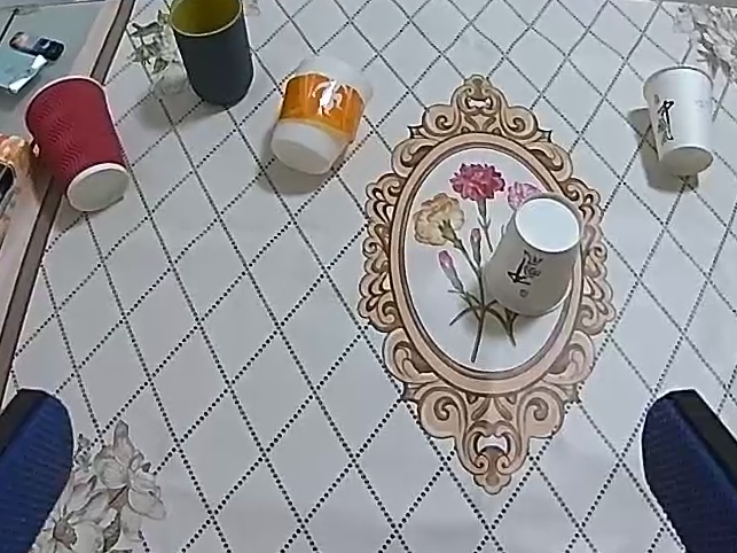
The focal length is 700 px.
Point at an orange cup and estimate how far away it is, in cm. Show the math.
Pixel: (321, 118)
Endpoints: (301, 172), (336, 59)
Size in pixels = sqrt((336 - 301)^2 + (172 - 59)^2) = 118 px
Actual size: about 10.9 cm
Depth = focal length * actual size / size in pixels = 700 * 10.9 / 118 = 64.7 cm
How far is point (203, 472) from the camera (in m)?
0.497
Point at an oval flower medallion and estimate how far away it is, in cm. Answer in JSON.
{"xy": [481, 397], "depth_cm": 52.4}
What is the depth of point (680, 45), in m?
0.744
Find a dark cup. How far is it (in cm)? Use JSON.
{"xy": [214, 47], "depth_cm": 64.7}
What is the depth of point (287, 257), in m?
0.607
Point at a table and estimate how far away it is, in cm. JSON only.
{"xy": [235, 443], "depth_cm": 51.0}
